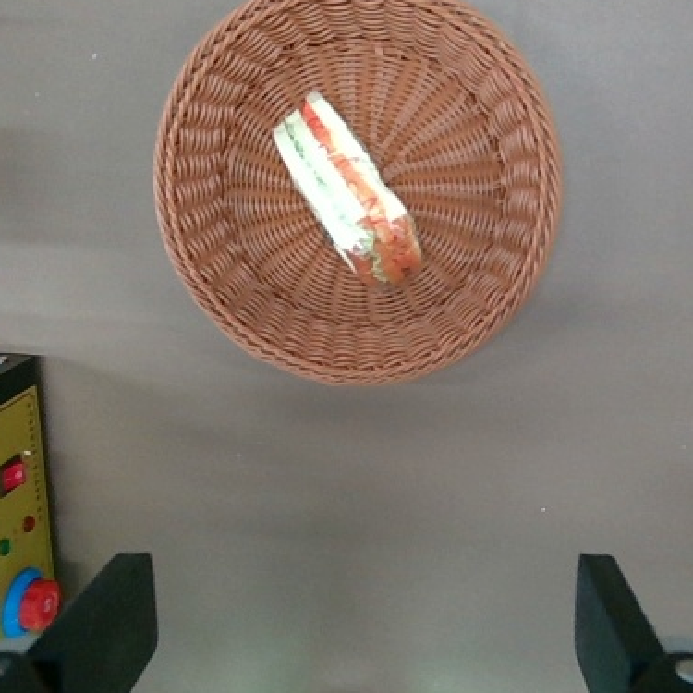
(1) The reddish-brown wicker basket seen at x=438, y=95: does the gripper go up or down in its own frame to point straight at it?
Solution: Up.
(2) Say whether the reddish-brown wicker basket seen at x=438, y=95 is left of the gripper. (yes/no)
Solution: No.
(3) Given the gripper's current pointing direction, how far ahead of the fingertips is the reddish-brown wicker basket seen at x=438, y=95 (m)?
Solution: About 0.410 meters.
